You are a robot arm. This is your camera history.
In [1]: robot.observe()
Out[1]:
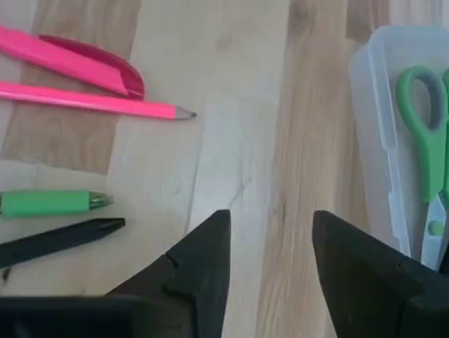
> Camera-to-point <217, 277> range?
around 0.080 m
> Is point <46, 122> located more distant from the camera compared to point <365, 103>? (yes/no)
no
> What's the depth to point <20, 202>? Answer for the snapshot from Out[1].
around 0.153 m
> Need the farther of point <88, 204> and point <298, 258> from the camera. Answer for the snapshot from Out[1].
point <298, 258>
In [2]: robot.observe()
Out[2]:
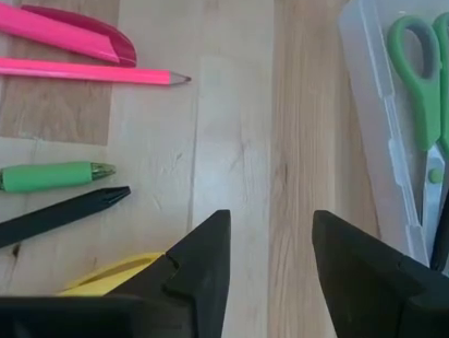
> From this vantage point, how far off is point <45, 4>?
around 0.169 m
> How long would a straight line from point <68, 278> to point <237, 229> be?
around 0.083 m
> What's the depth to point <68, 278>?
around 0.161 m
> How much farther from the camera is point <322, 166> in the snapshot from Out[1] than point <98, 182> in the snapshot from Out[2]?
0.045 m
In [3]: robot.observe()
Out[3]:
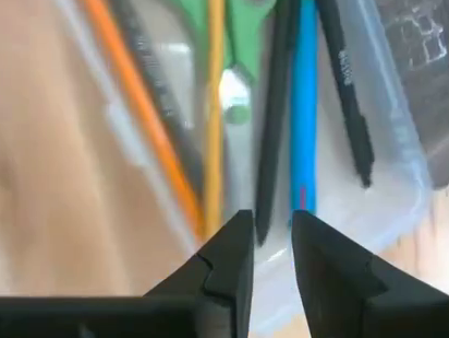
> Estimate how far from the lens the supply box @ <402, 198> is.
around 0.199 m
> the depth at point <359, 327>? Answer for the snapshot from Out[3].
around 0.060 m
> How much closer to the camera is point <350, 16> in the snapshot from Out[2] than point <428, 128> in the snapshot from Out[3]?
0.033 m
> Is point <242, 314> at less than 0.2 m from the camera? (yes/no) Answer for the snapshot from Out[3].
yes
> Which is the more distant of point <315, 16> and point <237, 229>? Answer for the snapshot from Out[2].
point <315, 16>
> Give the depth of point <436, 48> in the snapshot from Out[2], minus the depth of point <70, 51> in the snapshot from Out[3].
0.075 m
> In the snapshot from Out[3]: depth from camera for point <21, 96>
around 0.152 m
